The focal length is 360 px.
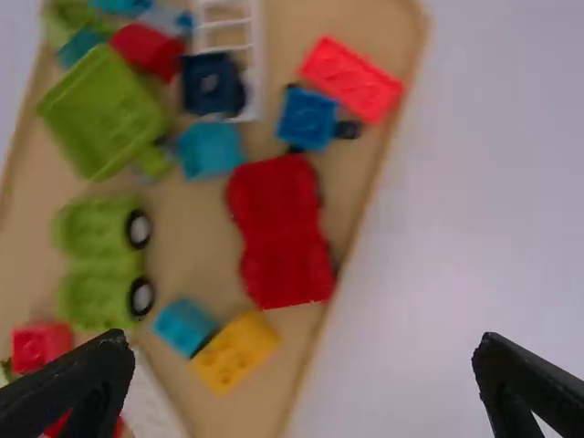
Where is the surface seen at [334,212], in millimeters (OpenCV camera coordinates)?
(24, -7, 245)

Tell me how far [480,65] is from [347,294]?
0.18m

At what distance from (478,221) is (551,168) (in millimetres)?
56

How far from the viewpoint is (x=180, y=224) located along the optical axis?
0.858 feet

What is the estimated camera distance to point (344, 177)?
0.800 feet

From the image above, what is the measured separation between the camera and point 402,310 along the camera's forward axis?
24.2 cm

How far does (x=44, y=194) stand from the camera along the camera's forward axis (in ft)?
0.90

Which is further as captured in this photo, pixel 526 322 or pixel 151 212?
pixel 151 212

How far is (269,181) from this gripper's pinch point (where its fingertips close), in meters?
0.15

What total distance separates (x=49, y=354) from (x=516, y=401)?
0.970ft

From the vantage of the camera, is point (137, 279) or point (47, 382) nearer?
point (47, 382)

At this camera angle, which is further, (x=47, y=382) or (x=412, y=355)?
(x=412, y=355)

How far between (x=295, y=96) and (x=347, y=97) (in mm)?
34

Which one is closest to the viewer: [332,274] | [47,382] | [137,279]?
[47,382]

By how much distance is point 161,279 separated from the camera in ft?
0.87

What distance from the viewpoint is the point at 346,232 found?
0.802 feet

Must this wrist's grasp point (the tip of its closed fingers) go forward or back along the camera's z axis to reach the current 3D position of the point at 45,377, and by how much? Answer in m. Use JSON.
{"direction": "back", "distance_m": 0.028}

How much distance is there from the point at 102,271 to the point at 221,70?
15.8 cm

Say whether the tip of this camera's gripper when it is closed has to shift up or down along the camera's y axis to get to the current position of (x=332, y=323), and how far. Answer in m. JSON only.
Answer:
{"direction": "down", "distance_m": 0.036}

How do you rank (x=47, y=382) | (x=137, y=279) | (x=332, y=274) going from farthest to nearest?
1. (x=137, y=279)
2. (x=332, y=274)
3. (x=47, y=382)

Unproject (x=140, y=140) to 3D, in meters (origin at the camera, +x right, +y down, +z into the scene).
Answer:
(-0.101, -0.051, 0.223)

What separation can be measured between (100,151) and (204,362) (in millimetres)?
161

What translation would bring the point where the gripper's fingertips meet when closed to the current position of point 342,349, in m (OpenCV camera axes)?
(0.029, 0.054, 0.153)

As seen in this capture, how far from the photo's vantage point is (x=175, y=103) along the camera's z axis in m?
0.26

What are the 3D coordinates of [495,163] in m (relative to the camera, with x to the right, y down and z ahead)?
(0.128, -0.038, 0.232)

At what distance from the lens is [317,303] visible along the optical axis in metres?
0.25

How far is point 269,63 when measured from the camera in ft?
0.82
